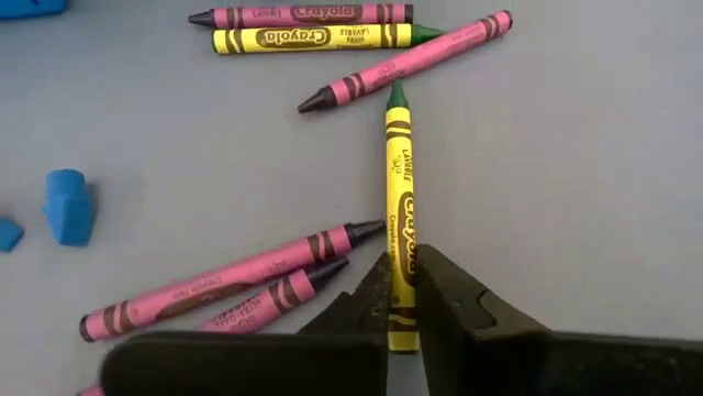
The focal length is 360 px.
How far do you reckon the pink crayon near (127, 315) is from the yellow crayon near (403, 341)?
7.6 cm
how long is the thing, the pink crayon near (127, 315)
9.0 cm
